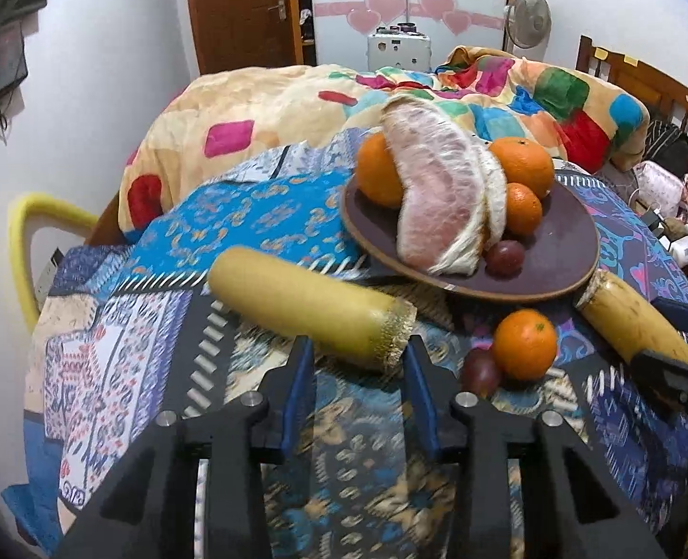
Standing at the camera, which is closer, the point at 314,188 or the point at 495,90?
the point at 314,188

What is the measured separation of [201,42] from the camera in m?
1.642

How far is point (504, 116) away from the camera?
0.473 m

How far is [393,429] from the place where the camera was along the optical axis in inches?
4.51

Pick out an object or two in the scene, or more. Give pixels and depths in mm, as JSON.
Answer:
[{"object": "patterned cloth", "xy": [167, 325], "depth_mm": 162}]

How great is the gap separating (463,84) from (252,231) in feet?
3.222

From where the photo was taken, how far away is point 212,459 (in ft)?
0.179

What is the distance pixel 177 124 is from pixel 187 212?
16.31 inches

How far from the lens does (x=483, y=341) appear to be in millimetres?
138

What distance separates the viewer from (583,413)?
0.098 meters

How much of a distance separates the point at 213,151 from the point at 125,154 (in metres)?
1.347

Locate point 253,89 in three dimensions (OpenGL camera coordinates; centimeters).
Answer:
(-21.9, 44.0, -55.7)

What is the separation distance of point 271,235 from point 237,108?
0.454 m

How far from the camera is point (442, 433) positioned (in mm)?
67

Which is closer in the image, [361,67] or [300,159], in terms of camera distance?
[300,159]

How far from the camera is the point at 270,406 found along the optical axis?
7.9 centimetres

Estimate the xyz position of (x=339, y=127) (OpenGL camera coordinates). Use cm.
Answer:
(-1.0, 25.5, -44.7)

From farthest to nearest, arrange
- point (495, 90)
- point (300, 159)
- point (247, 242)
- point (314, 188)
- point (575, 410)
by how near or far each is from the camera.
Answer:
point (495, 90)
point (300, 159)
point (314, 188)
point (247, 242)
point (575, 410)
